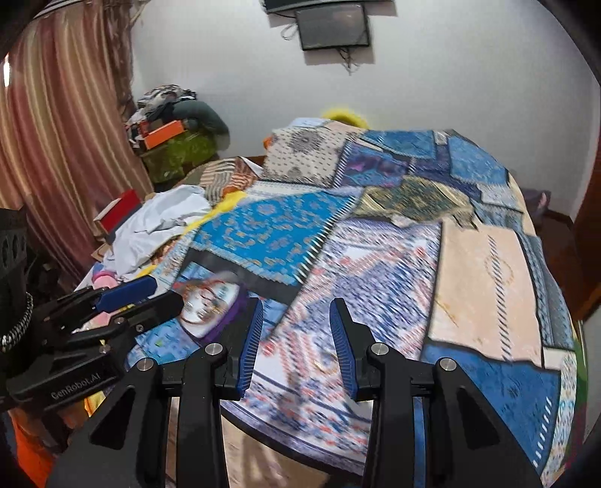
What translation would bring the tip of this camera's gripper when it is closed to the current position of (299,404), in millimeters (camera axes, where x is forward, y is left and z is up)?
(23, -4, -86)

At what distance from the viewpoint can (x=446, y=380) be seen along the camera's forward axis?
0.181 ft

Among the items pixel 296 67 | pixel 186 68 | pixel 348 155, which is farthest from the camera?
pixel 186 68

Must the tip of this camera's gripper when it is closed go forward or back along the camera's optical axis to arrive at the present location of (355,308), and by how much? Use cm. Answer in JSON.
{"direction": "forward", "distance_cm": 8.1}

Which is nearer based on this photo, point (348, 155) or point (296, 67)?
point (348, 155)

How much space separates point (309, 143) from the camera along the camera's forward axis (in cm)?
60.9

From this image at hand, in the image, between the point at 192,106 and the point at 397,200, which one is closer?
the point at 397,200

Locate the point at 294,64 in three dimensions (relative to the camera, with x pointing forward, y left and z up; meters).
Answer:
(1.100, -0.011, 1.131)

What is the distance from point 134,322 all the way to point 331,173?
1.875ft

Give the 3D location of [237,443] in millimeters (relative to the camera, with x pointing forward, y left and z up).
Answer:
(126, 42, -148)

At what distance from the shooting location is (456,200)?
0.388 metres

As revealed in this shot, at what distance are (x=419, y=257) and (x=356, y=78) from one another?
1316mm

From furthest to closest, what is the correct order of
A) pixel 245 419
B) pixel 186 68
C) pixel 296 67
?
pixel 186 68, pixel 296 67, pixel 245 419

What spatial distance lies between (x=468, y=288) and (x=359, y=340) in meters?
0.216

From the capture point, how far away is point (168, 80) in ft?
4.410

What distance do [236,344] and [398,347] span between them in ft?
0.508

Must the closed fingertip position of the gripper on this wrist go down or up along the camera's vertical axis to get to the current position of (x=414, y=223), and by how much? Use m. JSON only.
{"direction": "up", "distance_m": 0.074}

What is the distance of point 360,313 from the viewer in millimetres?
206

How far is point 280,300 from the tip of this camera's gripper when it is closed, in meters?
0.160

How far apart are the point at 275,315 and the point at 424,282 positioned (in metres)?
0.176

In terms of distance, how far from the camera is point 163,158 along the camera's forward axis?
1.363 metres

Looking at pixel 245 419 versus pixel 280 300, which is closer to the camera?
pixel 245 419

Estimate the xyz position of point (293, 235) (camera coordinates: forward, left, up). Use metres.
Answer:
(0.362, 0.000, 0.021)

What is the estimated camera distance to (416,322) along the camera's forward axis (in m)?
0.188

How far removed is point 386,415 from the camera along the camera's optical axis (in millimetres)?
48

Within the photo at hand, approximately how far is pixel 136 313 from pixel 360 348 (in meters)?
0.123

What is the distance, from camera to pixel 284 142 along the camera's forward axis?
0.637m
